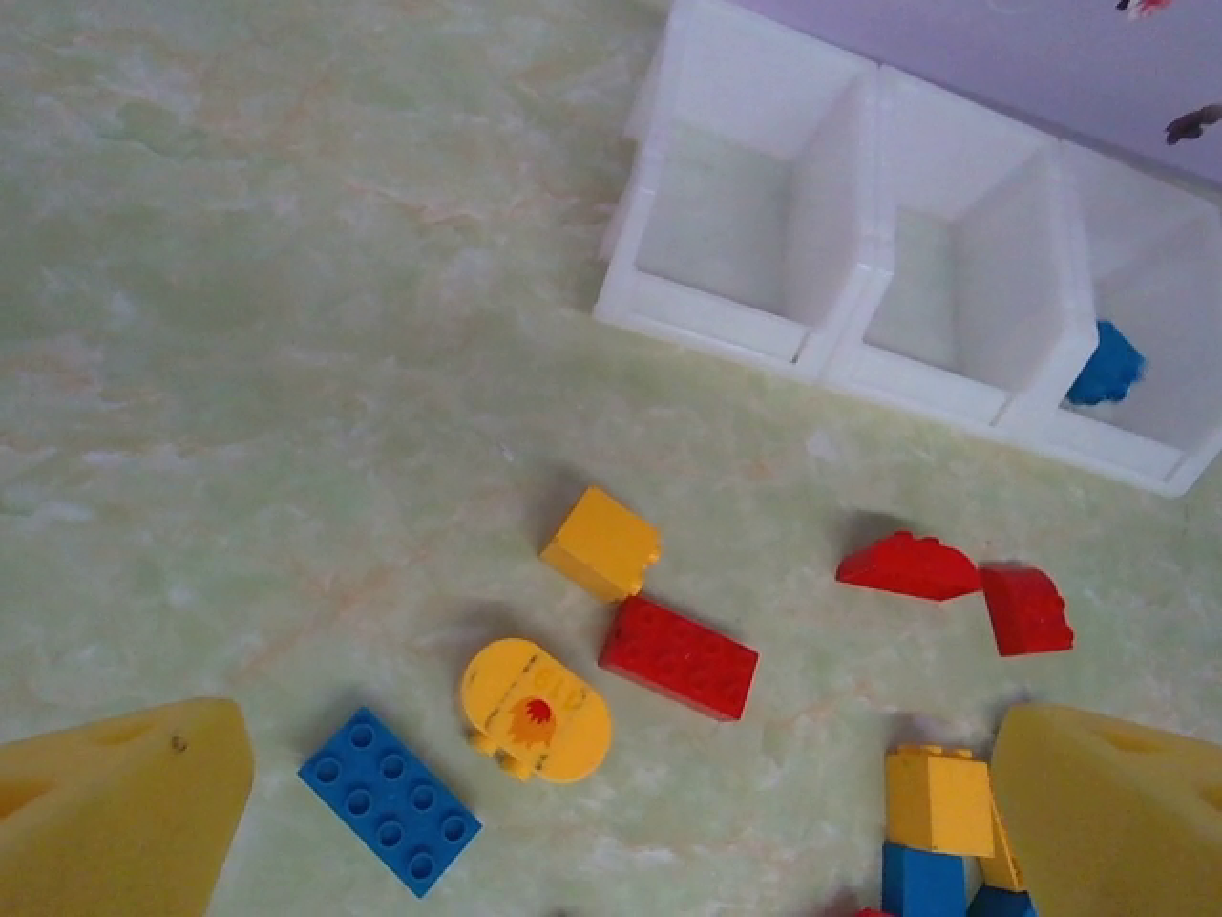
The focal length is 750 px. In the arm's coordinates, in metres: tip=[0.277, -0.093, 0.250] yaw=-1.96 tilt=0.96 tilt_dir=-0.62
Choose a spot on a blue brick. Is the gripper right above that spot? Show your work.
Blue brick: pixel (375, 784)
Spot straight below the gripper: (440, 751)
Gap right in the image ≈ -0.024 m
Gap up in the image ≈ -0.012 m
Image right, in the arm's axes = (cos(yaw), sin(yaw)) = (cos(-1.96), sin(-1.96)) = (-0.379, -0.925)
Image up, in the arm's axes = (-sin(yaw), cos(yaw)) = (0.925, -0.379)
Move = gap right · image right + gap up · image up = -0.024 · (-0.379, -0.925) + (-0.012) · (0.925, -0.379) = (-0.002, 0.027) m
Target = tip + move = (0.277, -0.093) + (-0.002, 0.027) = (0.275, -0.066) m
Length of the move = √((-0.002)² + 0.027²) = 0.027 m
Lined up (within 0.02 m)? 0.027 ≥ 0.02, so no
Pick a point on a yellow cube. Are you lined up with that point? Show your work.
Yellow cube: pixel (940, 801)
Spot straight below the gripper: (440, 751)
Gap right in the image ≈ 0.212 m
Gap up in the image ≈ -0.017 m
Image right, in the arm's axes = (cos(yaw), sin(yaw)) = (cos(-1.96), sin(-1.96)) = (-0.379, -0.925)
Image up, in the arm's axes = (-sin(yaw), cos(yaw)) = (0.925, -0.379)
Move = gap right · image right + gap up · image up = 0.212 · (-0.379, -0.925) + (-0.017) · (0.925, -0.379) = (-0.096, -0.190) m
Target = tip + move = (0.277, -0.093) + (-0.096, -0.190) = (0.181, -0.283) m
Length of the move = √((-0.096)² + (-0.190)²) = 0.213 m
Lined up (within 0.02 m)? 0.213 ≥ 0.02, so no
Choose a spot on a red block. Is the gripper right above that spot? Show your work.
Red block: pixel (655, 648)
Spot straight below the gripper: (440, 751)
Gap right in the image ≈ 0.086 m
Gap up in the image ≈ 0.043 m
Image right, in the arm's axes = (cos(yaw), sin(yaw)) = (cos(-1.96), sin(-1.96)) = (-0.379, -0.925)
Image up, in the arm's axes = (-sin(yaw), cos(yaw)) = (0.925, -0.379)
Move = gap right · image right + gap up · image up = 0.086 · (-0.379, -0.925) + 0.043 · (0.925, -0.379) = (0.007, -0.096) m
Target = tip + move = (0.277, -0.093) + (0.007, -0.096) = (0.284, -0.189) m
Length of the move = √(0.007² + (-0.096)²) = 0.096 m
Lined up (within 0.02 m)? 0.096 ≥ 0.02, so no
